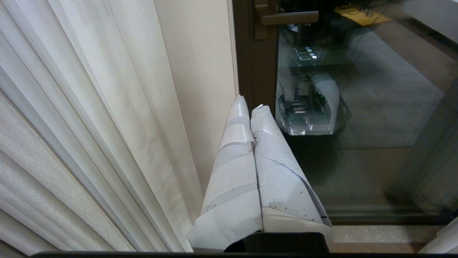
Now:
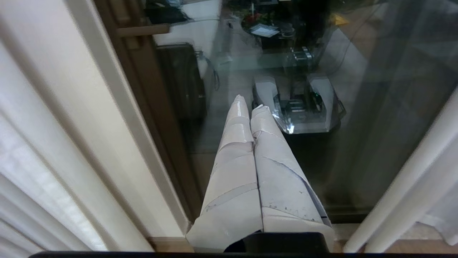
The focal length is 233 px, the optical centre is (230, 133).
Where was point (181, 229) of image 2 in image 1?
hidden
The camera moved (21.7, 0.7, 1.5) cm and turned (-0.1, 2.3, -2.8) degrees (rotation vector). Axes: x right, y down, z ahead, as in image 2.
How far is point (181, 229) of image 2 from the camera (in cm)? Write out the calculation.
In image 1: hidden, so can't triangulate
Depth by eye ≈ 106.2 cm
